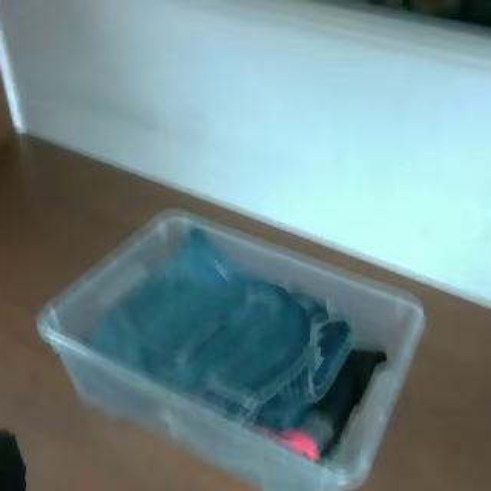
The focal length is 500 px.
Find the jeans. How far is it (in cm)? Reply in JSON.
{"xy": [241, 342], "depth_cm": 59.8}
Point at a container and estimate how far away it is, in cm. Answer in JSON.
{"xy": [306, 485], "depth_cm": 49.4}
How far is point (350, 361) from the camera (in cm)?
61.6
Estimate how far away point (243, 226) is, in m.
0.968
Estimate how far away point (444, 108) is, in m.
0.720
